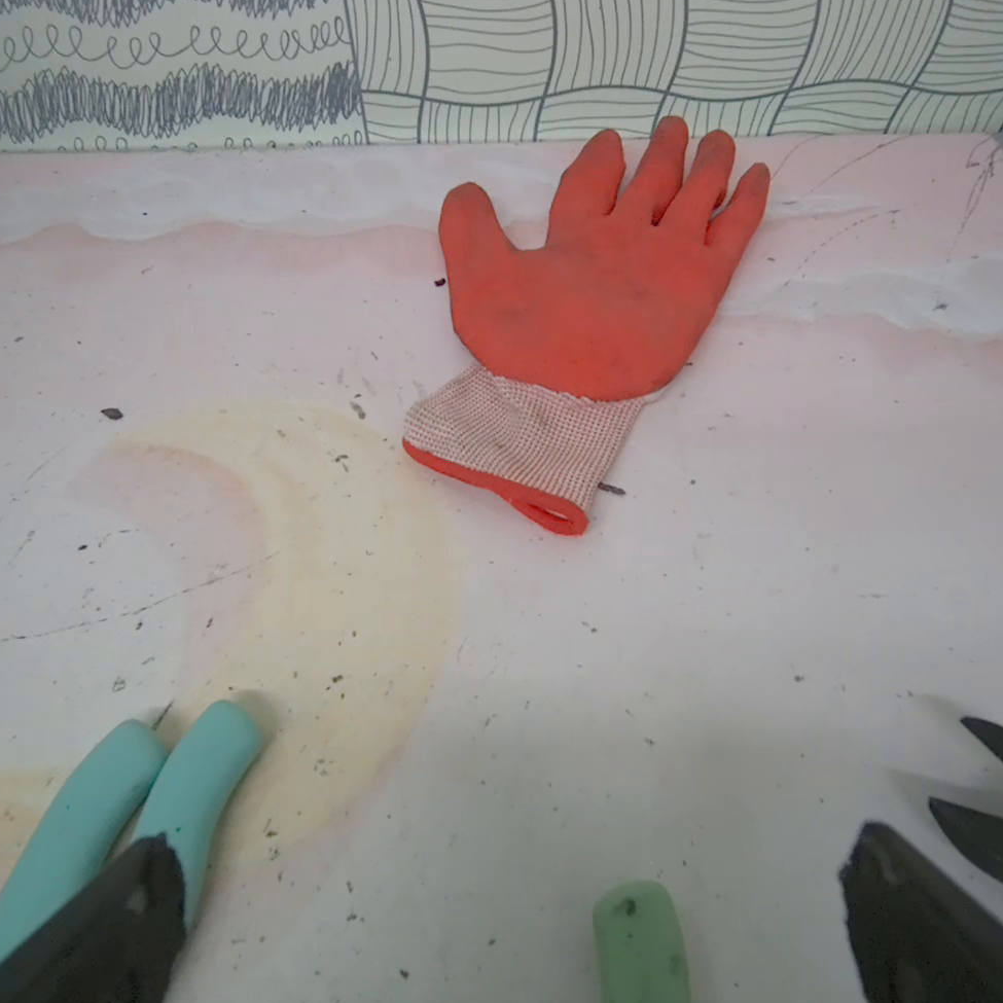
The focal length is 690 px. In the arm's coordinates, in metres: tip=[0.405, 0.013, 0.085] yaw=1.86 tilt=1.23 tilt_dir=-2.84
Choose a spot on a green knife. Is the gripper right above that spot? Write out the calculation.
Green knife: at (640, 983)
Where the gripper would land: (507, 980)
Offset right in the image ≈ 0.026 m
Offset up in the image ≈ -0.003 m
Image right, in the arm's axes = (cos(yaw), sin(yaw)) = (cos(1.86), sin(1.86)) = (-0.285, 0.958)
Image up, in the arm's axes = (-sin(yaw), cos(yaw)) = (-0.958, -0.285)
Move = offset right · image right + offset up · image up = 0.026 · (-0.285, 0.958) + (-0.003) · (-0.958, -0.285) = (-0.005, 0.026) m
Goal = tip + move = (0.405, 0.013) + (-0.005, 0.026) = (0.400, 0.039) m
Distance to move = √((-0.005)² + 0.026²) = 0.026 m
Lined up (within 0.02 m)? 0.026 ≥ 0.02, so no
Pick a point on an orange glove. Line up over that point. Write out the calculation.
Orange glove: at (603, 279)
Where the gripper would land: (507, 980)
Offset right in the image ≈ 0.036 m
Offset up in the image ≈ 0.205 m
Image right, in the arm's axes = (cos(yaw), sin(yaw)) = (cos(1.86), sin(1.86)) = (-0.285, 0.958)
Image up, in the arm's axes = (-sin(yaw), cos(yaw)) = (-0.958, -0.285)
Move = offset right · image right + offset up · image up = 0.036 · (-0.285, 0.958) + 0.205 · (-0.958, -0.285) = (-0.207, -0.024) m
Goal = tip + move = (0.405, 0.013) + (-0.207, -0.024) = (0.198, -0.011) m
Distance to move = √((-0.207)² + (-0.024)²) = 0.208 m
Lined up to begin with (within 0.02 m)? 0.208 ≥ 0.02, so no
